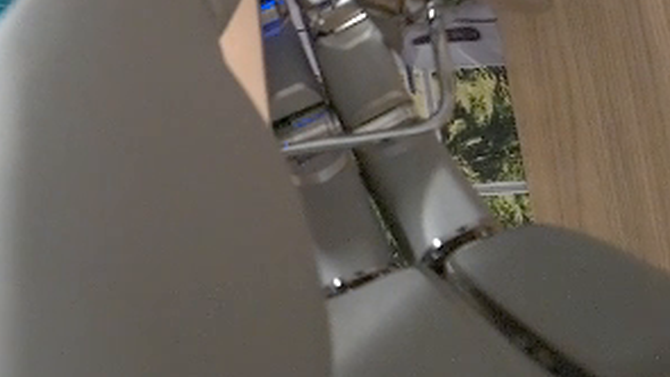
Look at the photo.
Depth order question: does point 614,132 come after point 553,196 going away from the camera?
no

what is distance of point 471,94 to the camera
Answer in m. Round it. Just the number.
0.56

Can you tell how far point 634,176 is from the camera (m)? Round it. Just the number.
0.44

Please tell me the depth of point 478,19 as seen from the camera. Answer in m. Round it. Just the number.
0.58

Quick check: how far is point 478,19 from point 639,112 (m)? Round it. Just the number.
0.20

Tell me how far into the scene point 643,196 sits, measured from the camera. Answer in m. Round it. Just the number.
0.43

